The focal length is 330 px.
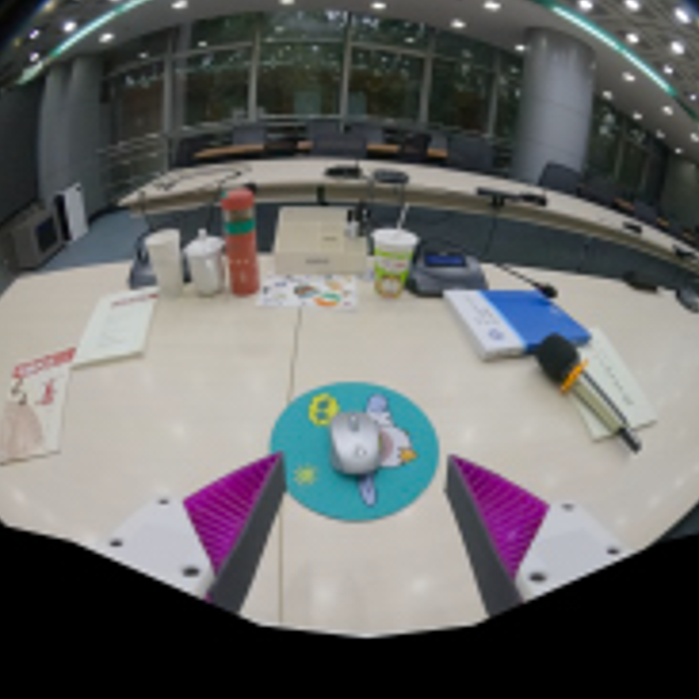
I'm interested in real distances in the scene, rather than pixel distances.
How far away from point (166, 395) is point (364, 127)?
4.81 meters

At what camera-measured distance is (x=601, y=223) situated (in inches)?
67.09

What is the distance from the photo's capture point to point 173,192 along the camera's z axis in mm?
1565

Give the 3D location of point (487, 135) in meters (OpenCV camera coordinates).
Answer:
(2.327, -3.670, 4.520)

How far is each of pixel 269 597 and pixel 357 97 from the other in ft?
18.47

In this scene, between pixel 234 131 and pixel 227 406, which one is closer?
pixel 227 406

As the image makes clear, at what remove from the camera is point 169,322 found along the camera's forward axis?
611mm

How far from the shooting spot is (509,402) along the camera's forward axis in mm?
490

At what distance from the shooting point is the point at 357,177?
5.428 feet

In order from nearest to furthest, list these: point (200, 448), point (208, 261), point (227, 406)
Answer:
point (200, 448), point (227, 406), point (208, 261)

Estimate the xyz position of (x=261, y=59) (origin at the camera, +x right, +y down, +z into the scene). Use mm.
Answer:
(-1412, -4308, 3399)

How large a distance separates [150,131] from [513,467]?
5.78 metres

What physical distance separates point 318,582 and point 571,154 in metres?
4.50

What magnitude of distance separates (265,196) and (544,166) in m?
3.43

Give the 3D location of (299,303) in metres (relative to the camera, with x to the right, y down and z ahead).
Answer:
(-0.103, -0.094, 0.681)

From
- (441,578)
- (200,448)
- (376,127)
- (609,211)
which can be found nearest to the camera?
(441,578)

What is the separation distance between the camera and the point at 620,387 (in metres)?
0.49

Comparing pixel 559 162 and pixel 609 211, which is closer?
pixel 609 211

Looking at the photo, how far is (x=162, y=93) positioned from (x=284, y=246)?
5.12m

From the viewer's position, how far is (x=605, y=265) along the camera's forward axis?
10.028ft

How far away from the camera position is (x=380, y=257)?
0.65 metres

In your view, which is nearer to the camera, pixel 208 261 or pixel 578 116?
pixel 208 261

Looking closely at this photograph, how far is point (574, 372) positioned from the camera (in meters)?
0.46
